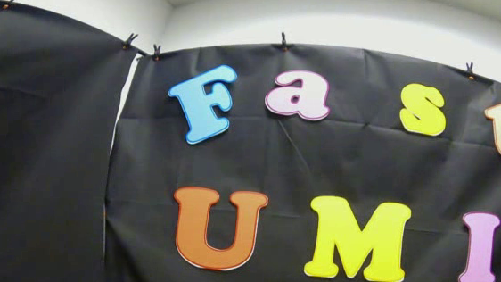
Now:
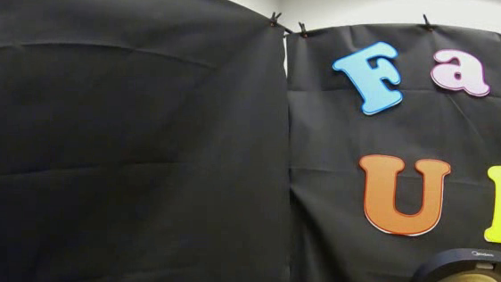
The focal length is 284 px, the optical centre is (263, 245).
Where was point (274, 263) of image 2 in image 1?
out of view
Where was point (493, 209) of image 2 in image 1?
[315, 242]
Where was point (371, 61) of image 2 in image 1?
[207, 86]
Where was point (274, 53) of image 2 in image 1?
[115, 79]
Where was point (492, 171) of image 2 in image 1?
[316, 202]
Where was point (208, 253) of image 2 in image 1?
out of view
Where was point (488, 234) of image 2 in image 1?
[309, 268]
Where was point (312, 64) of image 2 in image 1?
[152, 90]
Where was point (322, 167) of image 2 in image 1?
[138, 199]
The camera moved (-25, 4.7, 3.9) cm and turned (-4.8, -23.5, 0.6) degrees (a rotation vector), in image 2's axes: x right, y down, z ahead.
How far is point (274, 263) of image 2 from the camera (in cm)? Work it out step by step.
Match in image 1: out of view, so can't triangulate
Depth ~ 102.0 cm
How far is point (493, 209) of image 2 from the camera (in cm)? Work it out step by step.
Match in image 1: (315, 242)
Lens distortion: too large to triangulate
Depth ~ 69.1 cm
